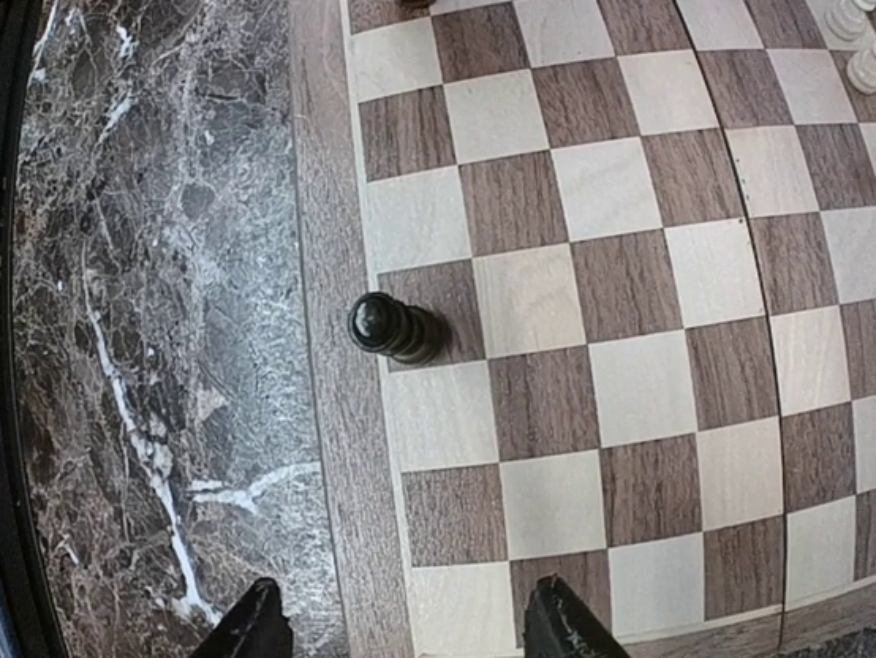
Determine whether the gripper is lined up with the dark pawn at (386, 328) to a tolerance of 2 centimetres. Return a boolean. false
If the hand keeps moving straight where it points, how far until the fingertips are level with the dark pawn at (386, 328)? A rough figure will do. 4 centimetres forward.
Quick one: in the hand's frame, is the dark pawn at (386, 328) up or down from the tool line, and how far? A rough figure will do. 4 centimetres up.
